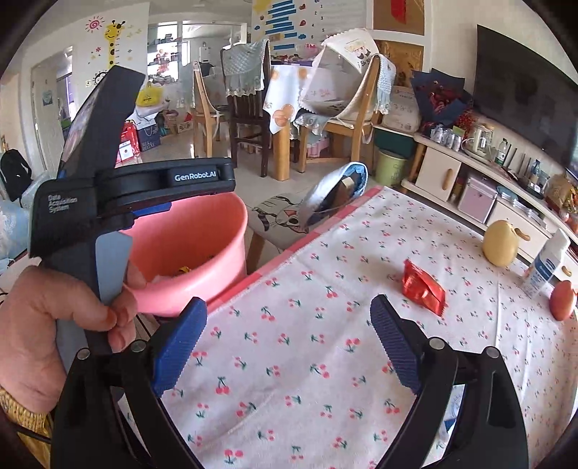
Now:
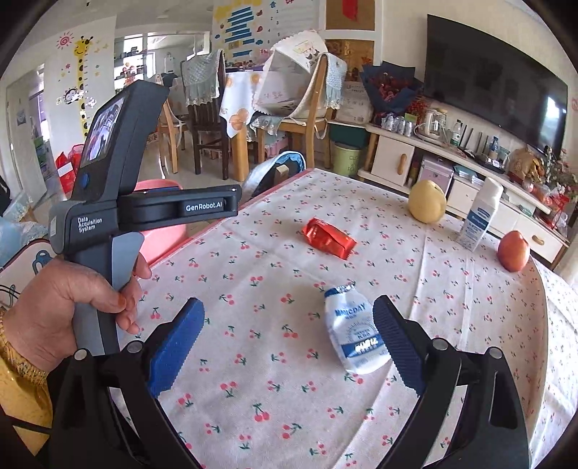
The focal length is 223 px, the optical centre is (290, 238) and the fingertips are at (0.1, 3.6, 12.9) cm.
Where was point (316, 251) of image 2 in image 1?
[410, 304]
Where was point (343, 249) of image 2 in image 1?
[437, 303]
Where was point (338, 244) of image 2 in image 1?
[434, 296]
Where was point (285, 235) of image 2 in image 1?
[375, 279]
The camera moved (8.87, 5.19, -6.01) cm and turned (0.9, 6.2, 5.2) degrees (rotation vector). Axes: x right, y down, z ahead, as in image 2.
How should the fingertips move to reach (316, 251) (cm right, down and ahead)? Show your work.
In image 1: (410, 304)
Lens distortion: too large to triangulate
Depth by eye ~ 30.3 cm
Right of the camera = (x - centre x) * depth / focal length = (316 - 290) * 30.3 / 223 = 3.5 cm
Down from the camera = (y - centre y) * depth / focal length = (251 - 238) * 30.3 / 223 = 1.8 cm
Offset = (right, down, depth) - fingertips = (3.5, 1.8, 30.3) - (0.1, 3.6, 12.9) = (3.4, -1.8, 17.4) cm
Between the fingers? no
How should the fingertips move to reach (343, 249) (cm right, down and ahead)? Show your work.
In image 1: (437, 303)
Lens distortion: too large to triangulate
Depth by eye ~ 29.4 cm
Right of the camera = (x - centre x) * depth / focal length = (343 - 290) * 29.4 / 223 = 7.0 cm
Down from the camera = (y - centre y) * depth / focal length = (249 - 238) * 29.4 / 223 = 1.5 cm
Offset = (right, down, depth) - fingertips = (7.0, 1.5, 29.4) - (0.1, 3.6, 12.9) = (6.9, -2.1, 16.5) cm
Between the fingers? no
